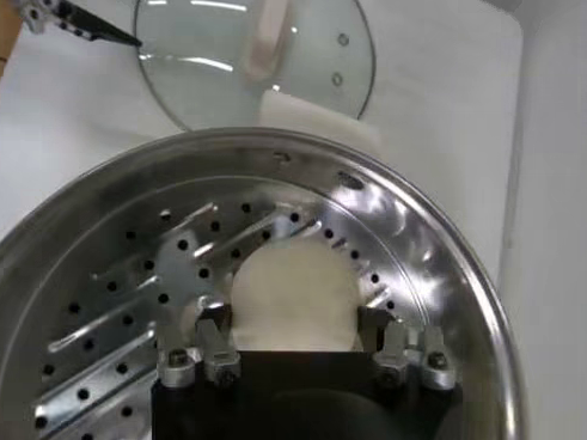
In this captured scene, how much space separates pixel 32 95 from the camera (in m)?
0.380

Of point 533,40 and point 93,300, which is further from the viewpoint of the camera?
point 533,40

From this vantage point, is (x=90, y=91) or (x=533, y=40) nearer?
(x=90, y=91)

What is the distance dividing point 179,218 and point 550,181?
44.6 cm

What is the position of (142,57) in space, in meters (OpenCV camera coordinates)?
(-0.163, -0.175, 0.414)

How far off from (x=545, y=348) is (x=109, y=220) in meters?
0.454

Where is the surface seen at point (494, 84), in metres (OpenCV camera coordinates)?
(0.274, -0.186, 0.546)

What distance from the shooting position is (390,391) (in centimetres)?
14.4

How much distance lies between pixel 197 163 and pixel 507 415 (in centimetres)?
22.3

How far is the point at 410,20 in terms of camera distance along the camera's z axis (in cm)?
51.9

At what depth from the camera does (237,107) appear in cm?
42.9

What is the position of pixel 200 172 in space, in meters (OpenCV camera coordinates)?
(-0.057, -0.029, 0.237)

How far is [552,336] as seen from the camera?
1.404 ft

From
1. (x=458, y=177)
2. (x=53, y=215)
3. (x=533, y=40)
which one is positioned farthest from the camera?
(x=533, y=40)

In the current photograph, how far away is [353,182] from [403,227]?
1.67 inches

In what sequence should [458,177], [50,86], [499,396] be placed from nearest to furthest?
1. [499,396]
2. [50,86]
3. [458,177]

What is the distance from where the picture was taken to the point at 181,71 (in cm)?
42.1

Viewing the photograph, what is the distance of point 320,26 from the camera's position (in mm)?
478

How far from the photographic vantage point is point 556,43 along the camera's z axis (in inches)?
20.66

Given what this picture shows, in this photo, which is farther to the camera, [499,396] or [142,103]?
[142,103]

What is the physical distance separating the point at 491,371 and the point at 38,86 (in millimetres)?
459

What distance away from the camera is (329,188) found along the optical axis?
0.256m

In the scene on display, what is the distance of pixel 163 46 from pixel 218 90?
77 millimetres
